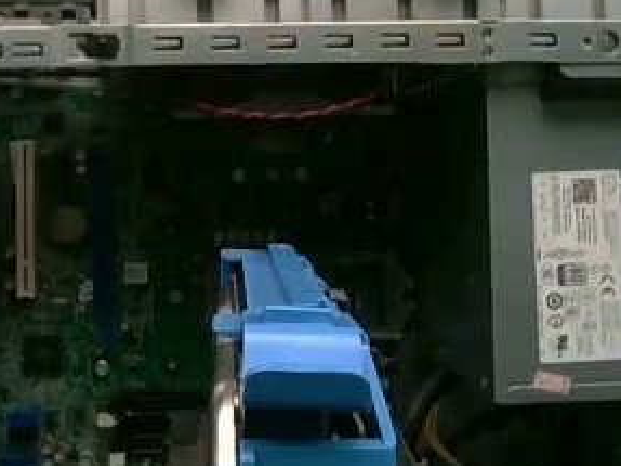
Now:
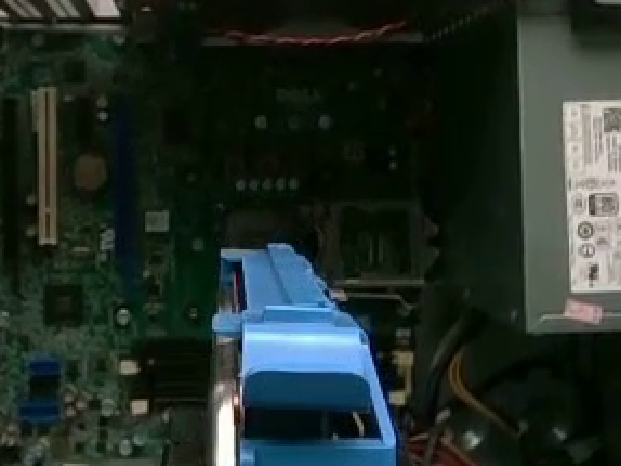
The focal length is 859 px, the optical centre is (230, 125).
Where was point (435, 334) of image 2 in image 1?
[413, 384]
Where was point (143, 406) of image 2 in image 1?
[121, 458]
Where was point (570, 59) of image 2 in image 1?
[539, 130]
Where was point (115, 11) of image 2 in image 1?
[92, 68]
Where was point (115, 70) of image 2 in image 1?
[94, 122]
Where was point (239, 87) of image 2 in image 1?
[217, 139]
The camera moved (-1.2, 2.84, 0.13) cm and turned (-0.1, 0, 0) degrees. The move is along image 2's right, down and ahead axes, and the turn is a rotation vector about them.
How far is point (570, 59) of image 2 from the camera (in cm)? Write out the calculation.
Same point in image 1: (539, 130)
Lens distortion: small
Corrected for the turn = (539, 130) rotated by (0.1, 0, 0) degrees = (539, 129)
Shift in y = 129 - 59 = 70 px
Pixels from centre = 129 - 125 = 4 px
Depth = (focal length * move down - pixels from centre * move ahead) / shift = (859 * 2.84 - 4 * 0.13) / 70 = (2439.56 - 0.52) / 70 = 2439.04 / 70 = 34.8 cm
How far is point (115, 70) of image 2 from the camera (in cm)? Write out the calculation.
Same point in image 1: (94, 122)
Lens distortion: small
Corrected for the turn = (94, 122) rotated by (0.1, 0, 0) degrees = (94, 121)
Shift in y = 121 - 70 = 51 px
Pixels from centre = 121 - 125 = -4 px
Depth = (focal length * move down - pixels from centre * move ahead) / shift = (859 * 2.84 - (-4) * 0.13) / 51 = (2439.56 - (-0.52)) / 51 = 2440.08 / 51 = 47.8 cm
